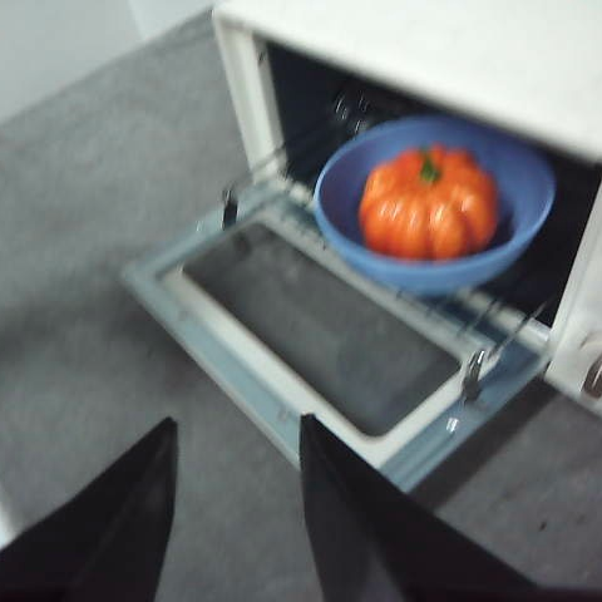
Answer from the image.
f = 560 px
Operator: Would the blue bowl go between two walls 20 centimetres apart? Write 1 for yes and 0 for no.
Robot: 1
